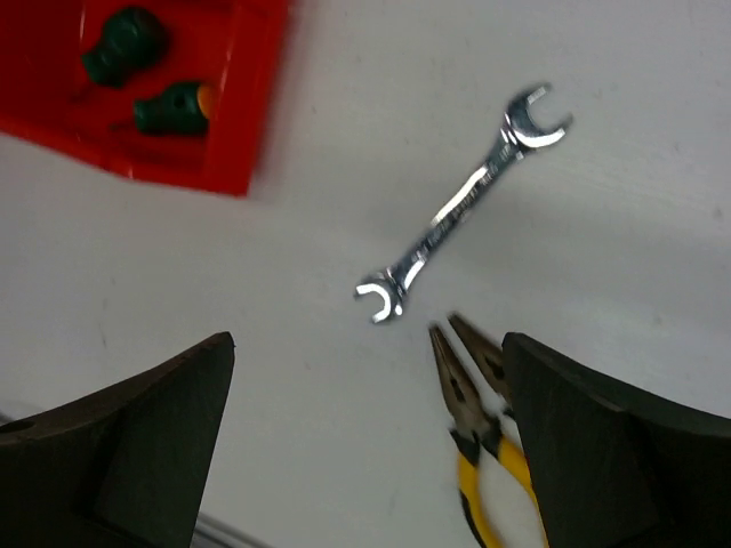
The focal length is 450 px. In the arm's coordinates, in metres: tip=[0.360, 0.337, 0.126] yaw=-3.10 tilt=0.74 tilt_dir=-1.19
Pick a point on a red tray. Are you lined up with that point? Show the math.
Red tray: pixel (72, 109)
Spot straight below the gripper: (431, 281)
Gap right in the picture: about -0.264 m
Gap up in the picture: about 0.120 m
Picture right, in the arm's axes = (cos(yaw), sin(yaw)) = (cos(-3.10), sin(-3.10)) = (-0.999, -0.042)
Picture up, in the arm's axes = (-sin(yaw), cos(yaw)) = (0.042, -0.999)
Move = gap right * picture right + gap up * picture up = -0.264 * (-0.999, -0.042) + 0.120 * (0.042, -0.999) = (0.269, -0.109) m
Target = tip + move = (0.360, 0.337) + (0.269, -0.109) = (0.629, 0.228) m
Length of the move = sqrt(0.269^2 + (-0.109)^2) = 0.290 m
Lined up (within 0.02 m)? 0.290 >= 0.02, so no
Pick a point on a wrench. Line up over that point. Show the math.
Wrench: pixel (521, 137)
Spot straight below the gripper: (431, 281)
Gap right in the picture: about 0.051 m
Gap up in the picture: about 0.084 m
Picture right, in the arm's axes = (cos(yaw), sin(yaw)) = (cos(-3.10), sin(-3.10)) = (-0.999, -0.042)
Picture up, in the arm's axes = (-sin(yaw), cos(yaw)) = (0.042, -0.999)
Move = gap right * picture right + gap up * picture up = 0.051 * (-0.999, -0.042) + 0.084 * (0.042, -0.999) = (-0.047, -0.086) m
Target = tip + move = (0.360, 0.337) + (-0.047, -0.086) = (0.313, 0.251) m
Length of the move = sqrt((-0.047)^2 + (-0.086)^2) = 0.098 m
Lined up before the move (within 0.02 m)? 0.098 >= 0.02, so no
